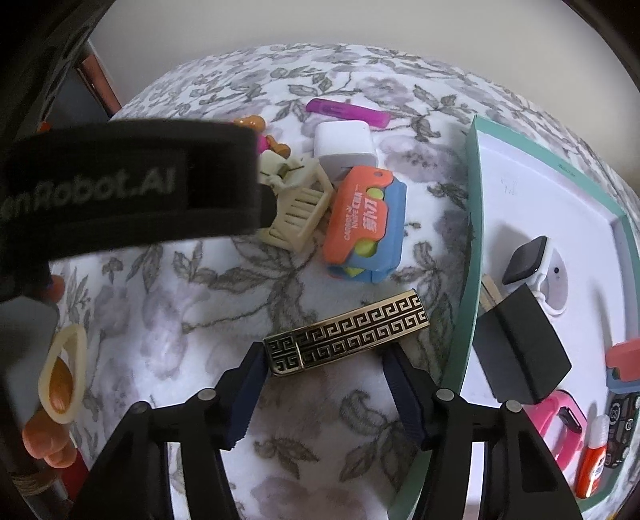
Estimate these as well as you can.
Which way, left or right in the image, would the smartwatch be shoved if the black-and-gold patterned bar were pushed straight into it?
right
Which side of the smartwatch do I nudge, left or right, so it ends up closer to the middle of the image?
right
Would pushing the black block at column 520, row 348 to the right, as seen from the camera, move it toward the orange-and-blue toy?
no
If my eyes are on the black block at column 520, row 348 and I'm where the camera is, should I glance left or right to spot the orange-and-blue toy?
left
